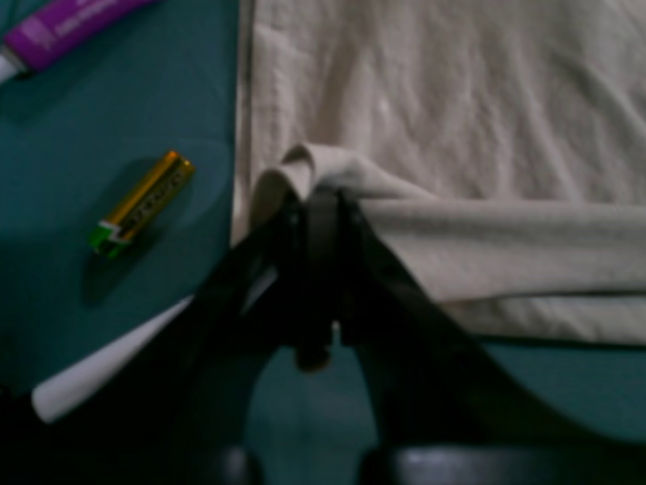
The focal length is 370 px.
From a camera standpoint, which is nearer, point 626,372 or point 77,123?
point 77,123

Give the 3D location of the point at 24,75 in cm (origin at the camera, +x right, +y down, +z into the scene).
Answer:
(-12.2, -6.8, 14.7)

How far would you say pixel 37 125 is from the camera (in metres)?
0.149

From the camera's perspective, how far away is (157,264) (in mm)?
152

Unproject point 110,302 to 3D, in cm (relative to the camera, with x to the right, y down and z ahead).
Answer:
(-8.7, 2.5, 14.8)

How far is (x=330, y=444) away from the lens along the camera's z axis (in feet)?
0.523

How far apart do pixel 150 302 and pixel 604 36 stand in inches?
10.78

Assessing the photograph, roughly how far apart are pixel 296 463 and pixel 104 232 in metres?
0.124

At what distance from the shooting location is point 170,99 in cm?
16.0

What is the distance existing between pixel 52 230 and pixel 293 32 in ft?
0.449

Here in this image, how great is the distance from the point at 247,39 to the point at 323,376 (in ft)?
0.515

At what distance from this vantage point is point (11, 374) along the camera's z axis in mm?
138

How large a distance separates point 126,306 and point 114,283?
10 millimetres

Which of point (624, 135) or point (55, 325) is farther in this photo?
point (624, 135)

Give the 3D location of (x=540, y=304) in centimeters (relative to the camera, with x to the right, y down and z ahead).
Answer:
(10.1, 2.9, 17.0)

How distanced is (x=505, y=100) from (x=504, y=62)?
0.020m

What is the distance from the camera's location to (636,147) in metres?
0.202

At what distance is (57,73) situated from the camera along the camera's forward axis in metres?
0.152

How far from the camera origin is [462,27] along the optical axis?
186mm

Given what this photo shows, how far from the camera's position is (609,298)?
0.590 ft

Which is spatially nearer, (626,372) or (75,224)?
(75,224)
